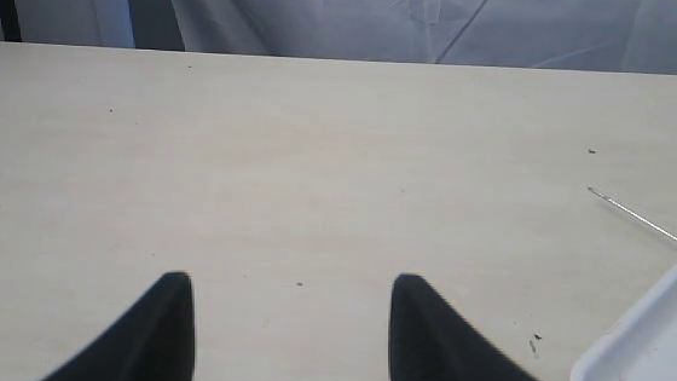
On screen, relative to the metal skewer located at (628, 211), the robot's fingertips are lower.
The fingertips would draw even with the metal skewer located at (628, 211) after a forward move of 11.4 inches.
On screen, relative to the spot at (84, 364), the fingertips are higher.
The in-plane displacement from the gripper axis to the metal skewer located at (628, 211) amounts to 9.5 inches to the right and 4.6 inches down.
